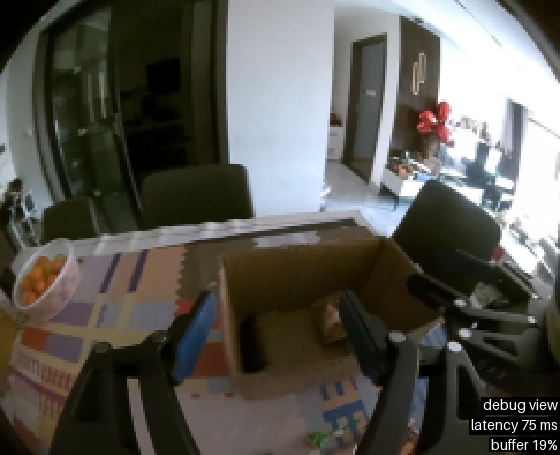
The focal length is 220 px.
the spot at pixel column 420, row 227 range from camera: 66.0 cm
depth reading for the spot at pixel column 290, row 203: 147.4 cm
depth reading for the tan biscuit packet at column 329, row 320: 29.9 cm
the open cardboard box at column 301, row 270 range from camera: 28.5 cm
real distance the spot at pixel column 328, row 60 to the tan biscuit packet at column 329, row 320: 131.9 cm
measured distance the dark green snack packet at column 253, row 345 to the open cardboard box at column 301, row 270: 13.6 cm
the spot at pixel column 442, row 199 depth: 58.5 cm
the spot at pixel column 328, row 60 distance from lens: 90.6 cm
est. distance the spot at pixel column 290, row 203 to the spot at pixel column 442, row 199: 102.1 cm
